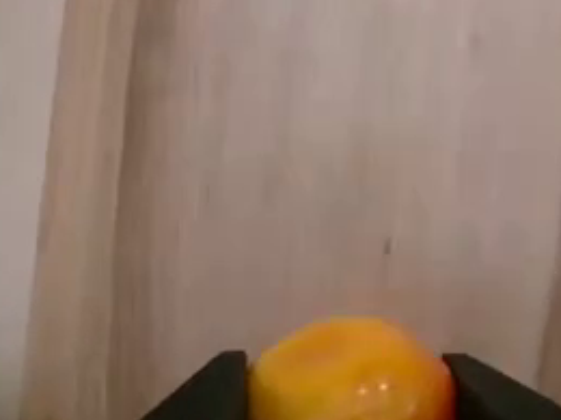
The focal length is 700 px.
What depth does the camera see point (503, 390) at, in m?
0.087 metres

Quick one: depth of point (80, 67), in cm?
12.5 centimetres

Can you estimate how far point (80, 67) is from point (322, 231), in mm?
51 millimetres

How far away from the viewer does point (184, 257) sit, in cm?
12.4 centimetres

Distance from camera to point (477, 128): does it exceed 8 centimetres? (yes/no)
yes

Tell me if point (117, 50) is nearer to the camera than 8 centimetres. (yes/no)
no

